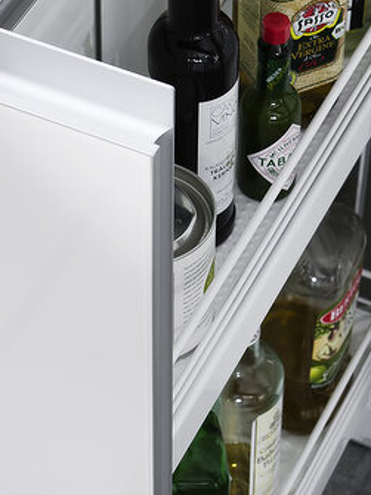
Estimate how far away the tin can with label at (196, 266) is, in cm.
116.9
